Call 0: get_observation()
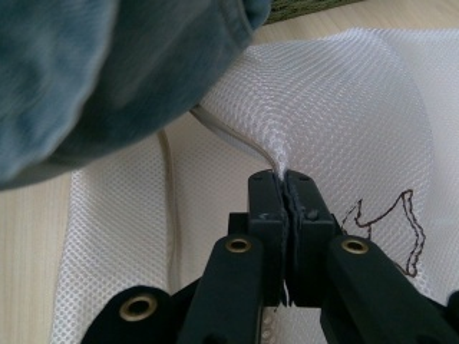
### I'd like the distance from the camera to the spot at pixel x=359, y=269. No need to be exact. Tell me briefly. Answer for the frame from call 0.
About 61 mm.

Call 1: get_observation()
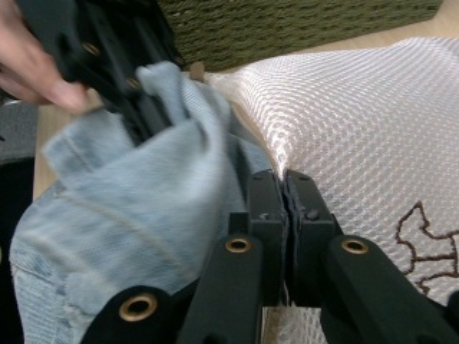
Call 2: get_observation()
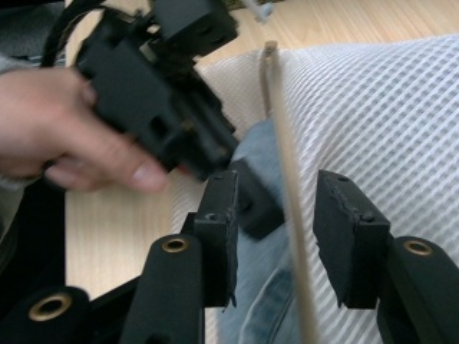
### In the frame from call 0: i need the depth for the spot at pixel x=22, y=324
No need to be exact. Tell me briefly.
234 mm from the camera.

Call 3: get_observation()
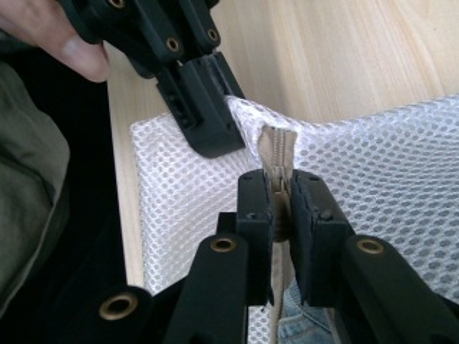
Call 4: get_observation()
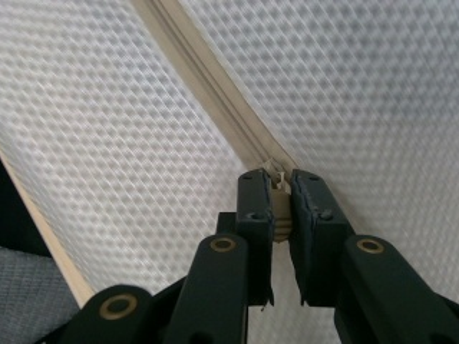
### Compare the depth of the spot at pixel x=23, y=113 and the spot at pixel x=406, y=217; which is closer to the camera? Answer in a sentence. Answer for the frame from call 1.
The spot at pixel x=406, y=217 is closest.

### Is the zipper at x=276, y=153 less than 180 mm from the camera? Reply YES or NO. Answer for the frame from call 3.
YES.

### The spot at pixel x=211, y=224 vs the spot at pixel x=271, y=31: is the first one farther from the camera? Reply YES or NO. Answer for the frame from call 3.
NO.

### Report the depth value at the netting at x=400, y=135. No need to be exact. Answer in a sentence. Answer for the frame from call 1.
That's 164 mm.

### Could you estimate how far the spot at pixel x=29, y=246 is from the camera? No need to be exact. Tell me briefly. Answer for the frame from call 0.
Roughly 260 mm.

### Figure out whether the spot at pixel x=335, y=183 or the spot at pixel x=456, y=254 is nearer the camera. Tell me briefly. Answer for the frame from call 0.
the spot at pixel x=335, y=183

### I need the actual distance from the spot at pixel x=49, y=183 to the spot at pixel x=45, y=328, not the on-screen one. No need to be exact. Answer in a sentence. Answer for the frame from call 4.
I'd say 254 mm.

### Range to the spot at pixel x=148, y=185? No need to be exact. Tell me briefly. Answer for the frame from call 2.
Roughly 184 mm from the viewpoint.

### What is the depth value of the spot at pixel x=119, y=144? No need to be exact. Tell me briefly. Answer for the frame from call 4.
Approximately 129 mm.

